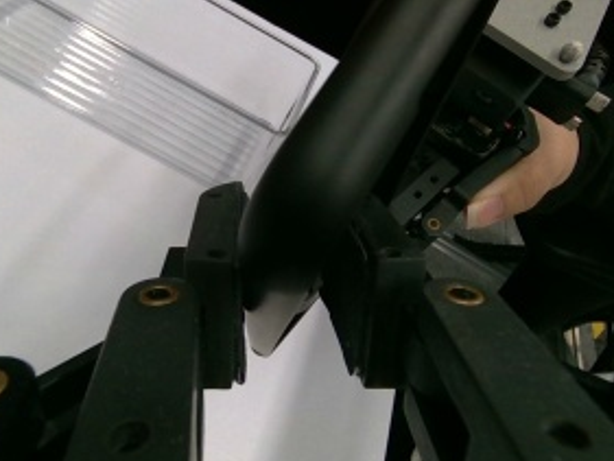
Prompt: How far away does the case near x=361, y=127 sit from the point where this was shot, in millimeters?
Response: 70 mm

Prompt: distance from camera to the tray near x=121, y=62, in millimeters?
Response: 361 mm

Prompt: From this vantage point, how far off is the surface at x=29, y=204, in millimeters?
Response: 267 mm

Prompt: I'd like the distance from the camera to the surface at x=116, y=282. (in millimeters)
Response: 268 mm

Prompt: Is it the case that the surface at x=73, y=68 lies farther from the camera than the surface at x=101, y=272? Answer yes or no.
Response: Yes

